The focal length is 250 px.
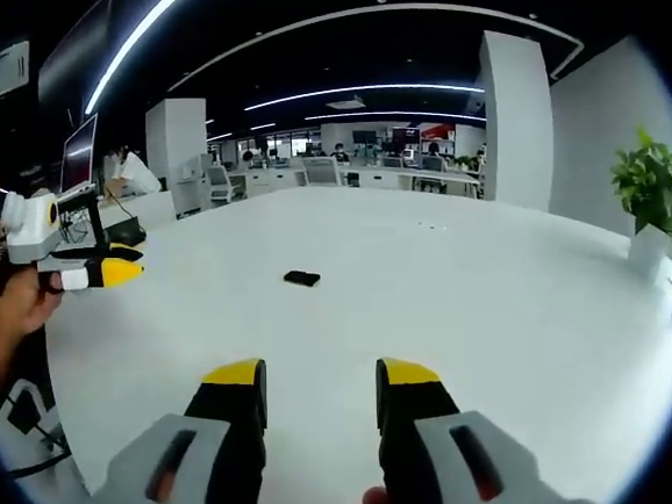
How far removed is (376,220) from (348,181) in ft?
7.278

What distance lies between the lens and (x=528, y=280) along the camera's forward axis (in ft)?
0.890

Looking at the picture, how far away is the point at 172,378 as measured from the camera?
0.144 metres

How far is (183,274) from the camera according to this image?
310 mm

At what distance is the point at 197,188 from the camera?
390.6 cm

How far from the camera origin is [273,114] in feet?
15.833

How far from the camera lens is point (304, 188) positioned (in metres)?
1.078

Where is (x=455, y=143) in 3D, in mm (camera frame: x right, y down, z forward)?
(2739, -2475, 4765)

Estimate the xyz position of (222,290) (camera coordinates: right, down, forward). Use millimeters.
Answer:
(-136, 47, 272)

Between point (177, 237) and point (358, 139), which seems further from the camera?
point (358, 139)

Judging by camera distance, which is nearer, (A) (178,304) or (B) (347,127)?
(A) (178,304)

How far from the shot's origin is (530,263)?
0.323m

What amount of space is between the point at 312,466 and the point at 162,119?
5.287 m

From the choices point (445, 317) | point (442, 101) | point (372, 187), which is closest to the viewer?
point (445, 317)

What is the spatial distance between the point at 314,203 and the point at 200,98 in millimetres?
5173

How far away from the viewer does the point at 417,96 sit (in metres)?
4.505

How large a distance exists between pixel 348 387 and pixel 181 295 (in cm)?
23.0

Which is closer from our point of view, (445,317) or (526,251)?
(445,317)

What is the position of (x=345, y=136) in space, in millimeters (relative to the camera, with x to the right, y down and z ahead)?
(235, -2495, 4910)

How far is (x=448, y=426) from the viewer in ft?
0.166

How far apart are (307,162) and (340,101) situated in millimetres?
3392

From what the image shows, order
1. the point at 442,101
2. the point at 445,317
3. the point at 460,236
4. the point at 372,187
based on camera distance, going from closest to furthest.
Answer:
the point at 445,317, the point at 460,236, the point at 372,187, the point at 442,101

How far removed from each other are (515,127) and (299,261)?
256.2 cm
